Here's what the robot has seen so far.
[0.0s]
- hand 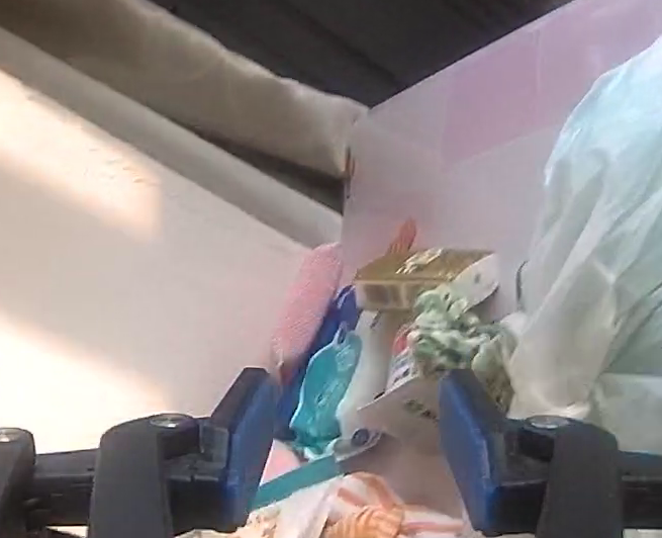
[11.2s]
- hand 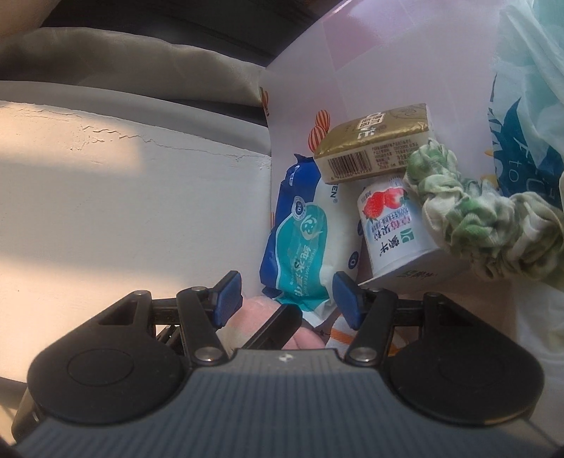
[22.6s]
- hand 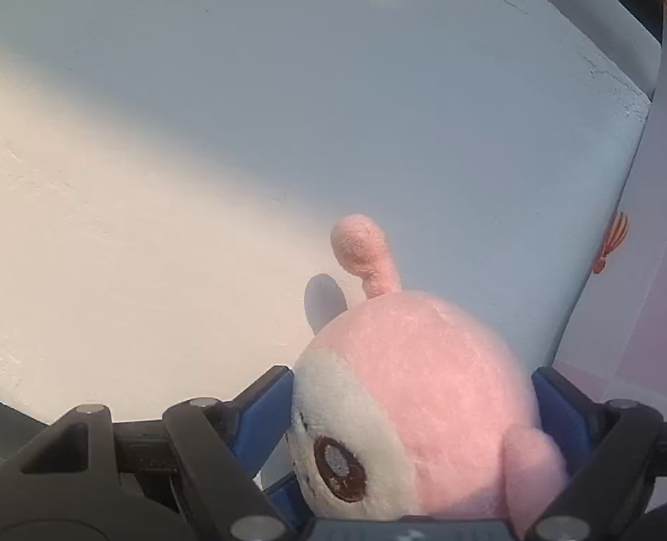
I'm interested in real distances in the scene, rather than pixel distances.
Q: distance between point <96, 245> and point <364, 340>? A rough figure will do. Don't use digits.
One hundred thirteen millimetres
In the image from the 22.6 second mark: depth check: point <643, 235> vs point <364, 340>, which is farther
Point <643, 235>
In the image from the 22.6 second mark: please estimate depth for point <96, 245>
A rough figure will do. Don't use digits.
One hundred seventy-six millimetres
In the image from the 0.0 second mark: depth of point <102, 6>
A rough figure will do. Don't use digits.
Five hundred fifty-eight millimetres
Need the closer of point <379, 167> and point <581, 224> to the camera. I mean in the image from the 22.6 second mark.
Point <379, 167>
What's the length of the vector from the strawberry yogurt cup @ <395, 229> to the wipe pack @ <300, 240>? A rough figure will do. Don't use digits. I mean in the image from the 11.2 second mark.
Ninety-nine millimetres
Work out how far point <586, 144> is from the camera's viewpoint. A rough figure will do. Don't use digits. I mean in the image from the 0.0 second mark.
Two hundred eighty-one millimetres
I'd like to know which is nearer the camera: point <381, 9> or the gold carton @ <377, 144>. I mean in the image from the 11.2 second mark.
The gold carton @ <377, 144>
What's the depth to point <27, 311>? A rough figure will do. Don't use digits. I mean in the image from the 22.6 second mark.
One hundred seventy-three millimetres
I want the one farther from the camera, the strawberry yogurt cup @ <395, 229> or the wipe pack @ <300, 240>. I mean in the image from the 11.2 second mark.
The wipe pack
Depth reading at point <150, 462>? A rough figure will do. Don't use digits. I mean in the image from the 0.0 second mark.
Eighty-seven millimetres
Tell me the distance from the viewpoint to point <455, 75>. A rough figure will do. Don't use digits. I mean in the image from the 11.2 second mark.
One hundred forty-two millimetres
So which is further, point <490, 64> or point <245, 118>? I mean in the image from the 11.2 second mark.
Point <245, 118>
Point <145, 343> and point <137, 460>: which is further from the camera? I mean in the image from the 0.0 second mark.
Point <145, 343>
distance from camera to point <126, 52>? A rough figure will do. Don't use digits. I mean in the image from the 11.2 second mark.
Two hundred twenty millimetres
